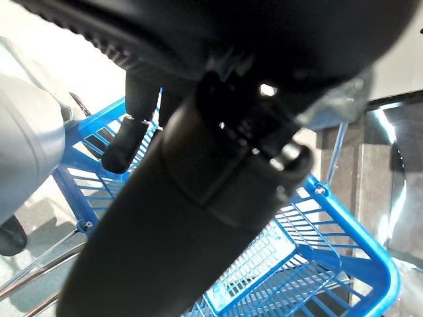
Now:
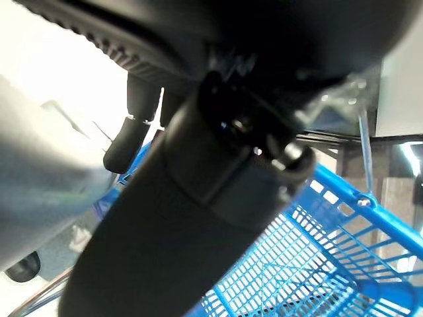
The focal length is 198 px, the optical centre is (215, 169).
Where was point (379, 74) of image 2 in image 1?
hidden
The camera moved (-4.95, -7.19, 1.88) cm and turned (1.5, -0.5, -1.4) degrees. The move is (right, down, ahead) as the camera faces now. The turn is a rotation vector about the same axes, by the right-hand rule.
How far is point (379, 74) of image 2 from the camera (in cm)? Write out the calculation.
Same point in image 1: hidden, so can't triangulate
Estimated depth ≈ 54.2 cm
